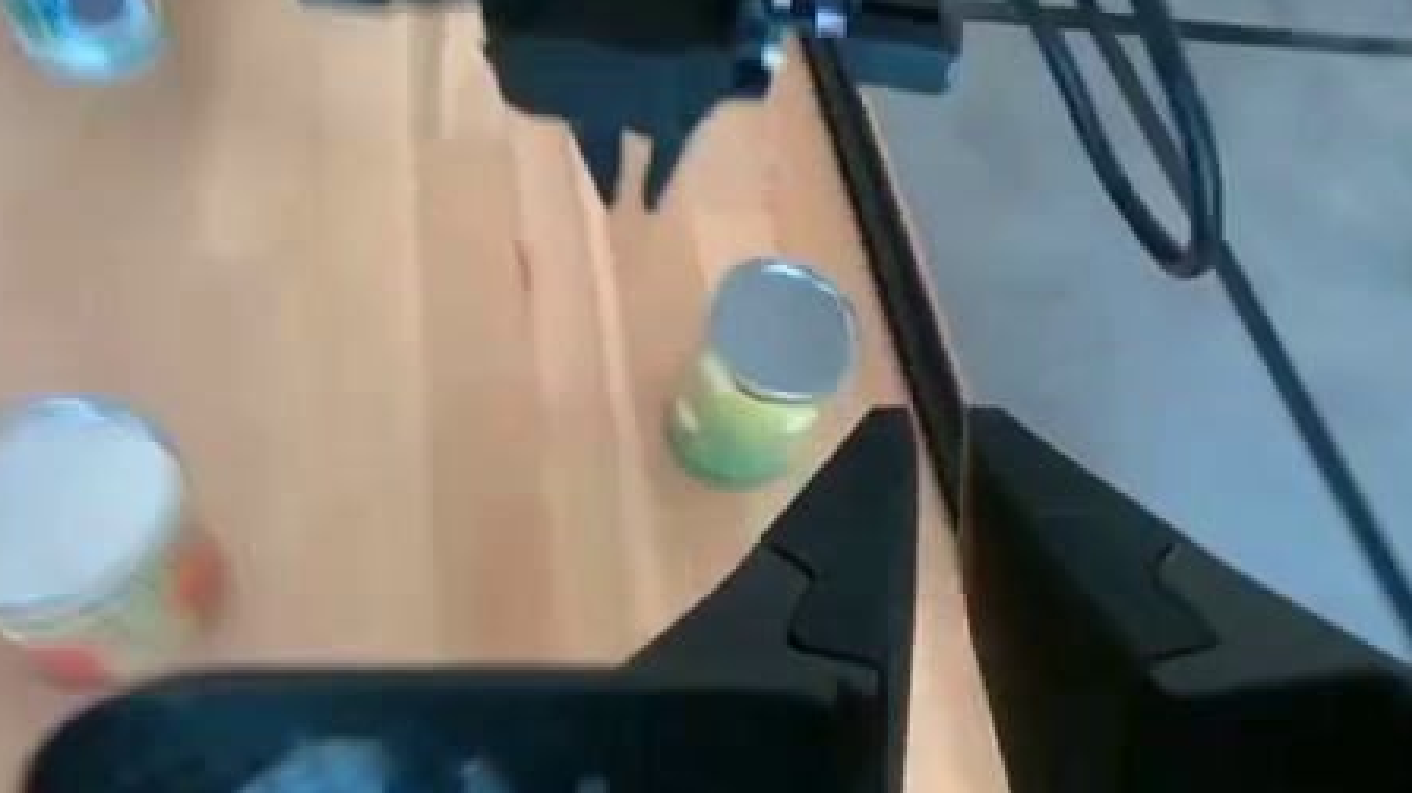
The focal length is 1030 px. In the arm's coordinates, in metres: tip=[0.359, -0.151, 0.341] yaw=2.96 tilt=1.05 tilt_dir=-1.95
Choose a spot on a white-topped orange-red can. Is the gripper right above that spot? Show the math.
White-topped orange-red can: at (58, 535)
Going straight down, the gripper lands: below the image
Gap right in the image ≈ -0.171 m
Gap up in the image ≈ 0.076 m
Image right, in the arm's axes = (cos(yaw), sin(yaw)) = (cos(2.96), sin(2.96)) = (-0.984, 0.181)
Image up, in the arm's axes = (-sin(yaw), cos(yaw)) = (-0.181, -0.984)
Move = gap right × image right + gap up × image up = -0.171 × (-0.984, 0.181) + 0.076 × (-0.181, -0.984) = (0.155, -0.106) m
Goal = tip + move = (0.359, -0.151) + (0.155, -0.106) = (0.514, -0.257) m
Length of the move = √(0.155² + (-0.106)²) = 0.188 m
Lined up (within 0.02 m)? 0.188 ≥ 0.02, so no
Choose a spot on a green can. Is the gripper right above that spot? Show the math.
Green can: at (766, 377)
Going straight down, the gripper lands: below the image
Gap right in the image ≈ 0.043 m
Gap up in the image ≈ 0.176 m
Image right, in the arm's axes = (cos(yaw), sin(yaw)) = (cos(2.96), sin(2.96)) = (-0.984, 0.181)
Image up, in the arm's axes = (-sin(yaw), cos(yaw)) = (-0.181, -0.984)
Move = gap right × image right + gap up × image up = 0.043 × (-0.984, 0.181) + 0.176 × (-0.181, -0.984) = (-0.074, -0.165) m
Goal = tip + move = (0.359, -0.151) + (-0.074, -0.165) = (0.285, -0.316) m
Length of the move = √((-0.074)² + (-0.165)²) = 0.181 m
Lined up (within 0.02 m)? 0.181 ≥ 0.02, so no
